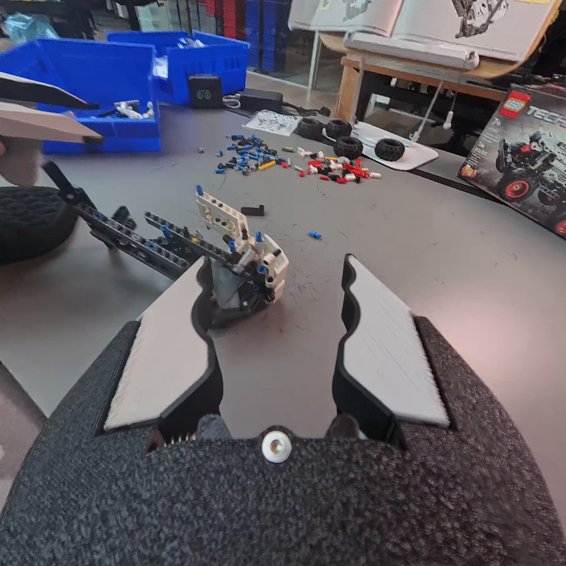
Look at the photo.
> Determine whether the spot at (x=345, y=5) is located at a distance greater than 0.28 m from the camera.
yes
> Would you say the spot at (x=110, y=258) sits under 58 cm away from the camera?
yes
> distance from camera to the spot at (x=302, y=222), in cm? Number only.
34.6
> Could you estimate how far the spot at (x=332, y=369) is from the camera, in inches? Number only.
8.4
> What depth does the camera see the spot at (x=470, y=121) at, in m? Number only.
1.844
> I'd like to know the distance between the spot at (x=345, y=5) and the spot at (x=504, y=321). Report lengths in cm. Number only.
54.0
